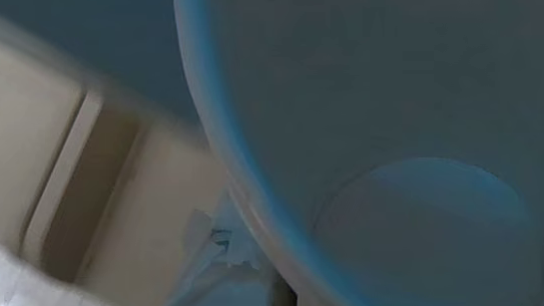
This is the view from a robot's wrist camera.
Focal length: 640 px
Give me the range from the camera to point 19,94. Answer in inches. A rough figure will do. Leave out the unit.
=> 18
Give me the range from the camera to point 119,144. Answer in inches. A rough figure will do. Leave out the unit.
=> 15
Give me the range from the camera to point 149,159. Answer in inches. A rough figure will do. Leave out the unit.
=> 15
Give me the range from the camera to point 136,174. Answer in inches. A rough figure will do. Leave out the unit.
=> 15
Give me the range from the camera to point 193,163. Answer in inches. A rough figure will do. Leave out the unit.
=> 14
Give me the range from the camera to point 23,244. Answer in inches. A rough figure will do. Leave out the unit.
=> 15
